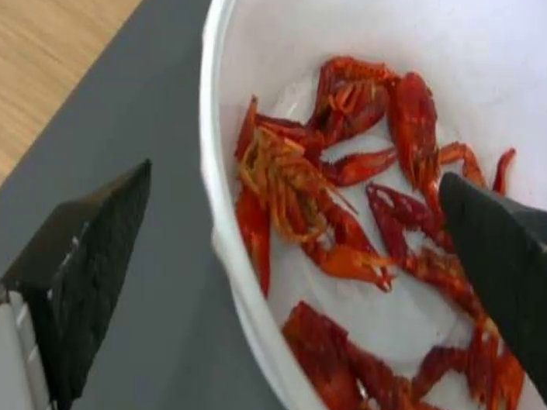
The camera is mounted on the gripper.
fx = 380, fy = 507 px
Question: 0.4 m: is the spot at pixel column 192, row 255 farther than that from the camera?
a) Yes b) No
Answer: b

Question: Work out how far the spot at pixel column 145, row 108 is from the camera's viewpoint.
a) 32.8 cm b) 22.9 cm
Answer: b

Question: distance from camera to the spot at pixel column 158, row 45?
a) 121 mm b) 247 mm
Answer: b

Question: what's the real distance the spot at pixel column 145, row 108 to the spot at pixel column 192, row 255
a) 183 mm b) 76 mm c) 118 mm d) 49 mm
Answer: b

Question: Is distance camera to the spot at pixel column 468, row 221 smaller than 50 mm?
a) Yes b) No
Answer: b

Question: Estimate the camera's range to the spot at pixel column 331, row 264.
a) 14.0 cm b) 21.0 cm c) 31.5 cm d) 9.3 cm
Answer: b

